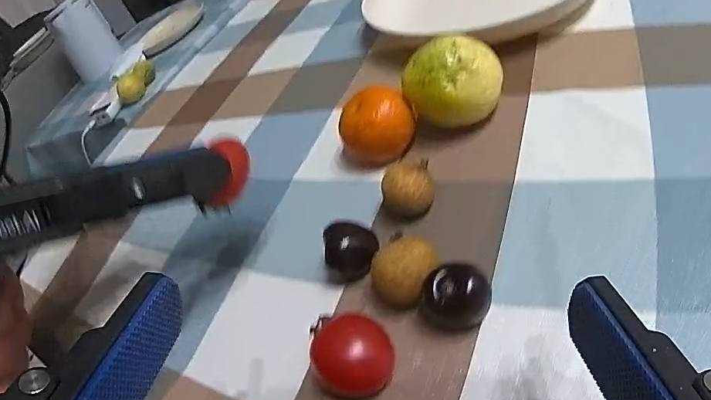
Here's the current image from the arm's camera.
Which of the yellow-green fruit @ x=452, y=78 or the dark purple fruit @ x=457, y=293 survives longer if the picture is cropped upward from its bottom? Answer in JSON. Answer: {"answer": "the yellow-green fruit"}
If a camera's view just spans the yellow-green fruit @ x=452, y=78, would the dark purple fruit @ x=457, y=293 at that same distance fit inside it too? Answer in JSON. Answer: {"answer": "yes"}
